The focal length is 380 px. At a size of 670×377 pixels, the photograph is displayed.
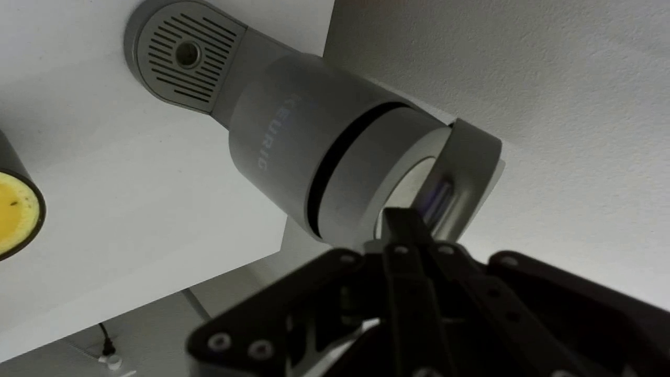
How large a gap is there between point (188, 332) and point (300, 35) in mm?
832

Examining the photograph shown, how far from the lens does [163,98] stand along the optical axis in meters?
0.39

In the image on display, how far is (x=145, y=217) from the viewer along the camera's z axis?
0.49 meters

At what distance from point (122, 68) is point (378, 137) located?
30.1 centimetres

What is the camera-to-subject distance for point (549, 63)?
539 millimetres

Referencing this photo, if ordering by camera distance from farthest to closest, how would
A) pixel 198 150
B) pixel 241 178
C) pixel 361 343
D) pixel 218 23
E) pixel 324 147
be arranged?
pixel 241 178
pixel 198 150
pixel 218 23
pixel 324 147
pixel 361 343

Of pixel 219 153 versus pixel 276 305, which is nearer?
pixel 276 305

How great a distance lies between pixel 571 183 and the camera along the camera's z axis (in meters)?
0.56

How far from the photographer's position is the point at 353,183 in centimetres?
20.7

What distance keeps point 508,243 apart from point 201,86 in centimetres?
53.4

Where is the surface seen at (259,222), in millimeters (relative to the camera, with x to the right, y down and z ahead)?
(-128, 54, 647)

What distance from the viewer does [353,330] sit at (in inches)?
4.82

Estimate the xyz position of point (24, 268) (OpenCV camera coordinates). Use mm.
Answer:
(-335, 84, 413)

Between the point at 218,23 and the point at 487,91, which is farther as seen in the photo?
the point at 487,91

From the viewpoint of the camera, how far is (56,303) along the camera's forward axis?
46.4 cm

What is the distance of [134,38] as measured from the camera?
0.35 metres

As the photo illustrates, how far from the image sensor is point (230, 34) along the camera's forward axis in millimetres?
408

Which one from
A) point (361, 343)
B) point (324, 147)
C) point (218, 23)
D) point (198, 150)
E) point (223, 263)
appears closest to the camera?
point (361, 343)

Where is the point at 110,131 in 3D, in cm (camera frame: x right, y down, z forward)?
(-23.4, -6.1, 40.1)

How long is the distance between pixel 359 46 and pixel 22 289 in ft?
2.10

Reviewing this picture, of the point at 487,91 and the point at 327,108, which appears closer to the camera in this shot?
the point at 327,108

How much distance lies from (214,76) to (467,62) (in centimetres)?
40.5

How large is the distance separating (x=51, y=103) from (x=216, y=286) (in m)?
0.87
